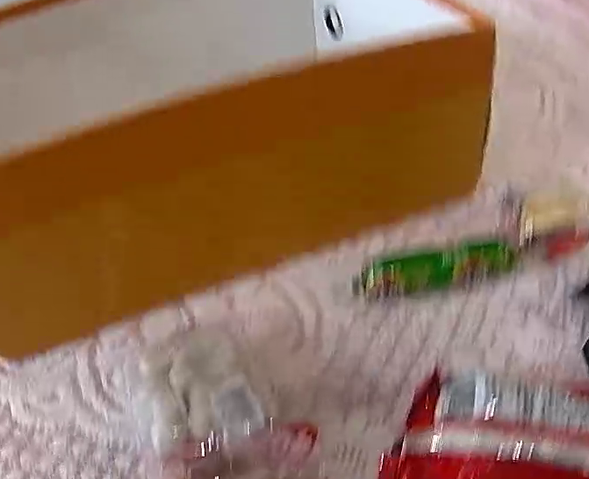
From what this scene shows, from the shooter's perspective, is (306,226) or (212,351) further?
(306,226)

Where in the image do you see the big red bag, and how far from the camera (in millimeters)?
(527, 462), 229 millimeters

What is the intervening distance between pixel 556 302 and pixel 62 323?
0.839 ft

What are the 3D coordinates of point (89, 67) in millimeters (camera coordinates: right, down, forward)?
(-143, -128, 446)

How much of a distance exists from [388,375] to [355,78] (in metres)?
0.14

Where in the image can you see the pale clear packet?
(211, 396)

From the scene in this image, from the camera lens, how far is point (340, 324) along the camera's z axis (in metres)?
0.33

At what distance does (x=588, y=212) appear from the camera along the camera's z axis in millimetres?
337

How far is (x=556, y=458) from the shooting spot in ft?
0.75

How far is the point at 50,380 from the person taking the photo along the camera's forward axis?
30.7 centimetres

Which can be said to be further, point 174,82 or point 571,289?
point 174,82

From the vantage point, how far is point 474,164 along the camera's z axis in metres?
0.37

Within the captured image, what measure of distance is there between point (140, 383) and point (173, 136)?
0.362ft

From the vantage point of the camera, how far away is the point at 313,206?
33.8cm

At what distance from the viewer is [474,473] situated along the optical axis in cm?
23.0

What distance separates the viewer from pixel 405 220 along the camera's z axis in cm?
37.7

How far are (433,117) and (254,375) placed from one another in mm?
161

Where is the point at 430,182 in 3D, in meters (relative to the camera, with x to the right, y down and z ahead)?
(0.076, -0.033, 0.364)
